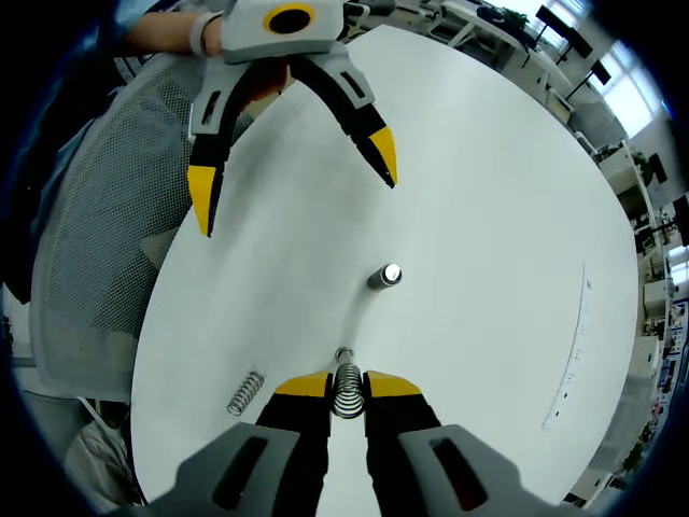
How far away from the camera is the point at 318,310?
7.92 inches

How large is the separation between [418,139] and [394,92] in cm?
10.5

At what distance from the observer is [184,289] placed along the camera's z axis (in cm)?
19.4

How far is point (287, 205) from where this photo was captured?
0.217 metres

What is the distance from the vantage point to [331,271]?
0.208 metres

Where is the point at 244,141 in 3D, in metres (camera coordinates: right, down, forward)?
(-0.129, -0.154, 0.229)

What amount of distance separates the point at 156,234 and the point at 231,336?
18.6cm

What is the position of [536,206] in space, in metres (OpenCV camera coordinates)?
(0.284, -0.091, 0.248)

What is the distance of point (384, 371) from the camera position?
195mm

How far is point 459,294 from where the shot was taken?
0.700 ft

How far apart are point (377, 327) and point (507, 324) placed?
0.159 m

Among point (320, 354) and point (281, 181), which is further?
point (281, 181)

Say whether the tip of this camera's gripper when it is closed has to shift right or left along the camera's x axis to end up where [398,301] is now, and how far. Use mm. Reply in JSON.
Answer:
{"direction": "right", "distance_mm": 43}

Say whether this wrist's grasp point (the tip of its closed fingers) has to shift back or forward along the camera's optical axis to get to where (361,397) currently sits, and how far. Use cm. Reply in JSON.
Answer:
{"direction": "back", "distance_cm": 3.5}

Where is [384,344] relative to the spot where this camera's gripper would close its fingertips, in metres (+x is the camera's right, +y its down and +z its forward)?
(0.029, 0.010, 0.074)

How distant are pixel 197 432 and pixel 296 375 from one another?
0.516 feet

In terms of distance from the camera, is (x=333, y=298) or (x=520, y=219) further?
(x=520, y=219)

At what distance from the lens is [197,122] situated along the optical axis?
0.101 meters

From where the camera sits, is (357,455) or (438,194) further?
(438,194)

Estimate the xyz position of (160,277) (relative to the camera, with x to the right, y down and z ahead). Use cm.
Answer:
(-21.4, 1.3, 19.3)

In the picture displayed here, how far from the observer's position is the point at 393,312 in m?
0.206

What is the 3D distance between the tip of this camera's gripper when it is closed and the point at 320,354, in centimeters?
7.7

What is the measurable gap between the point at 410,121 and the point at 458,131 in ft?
0.243

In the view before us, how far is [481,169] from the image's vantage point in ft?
0.811

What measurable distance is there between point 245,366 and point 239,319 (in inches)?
1.83
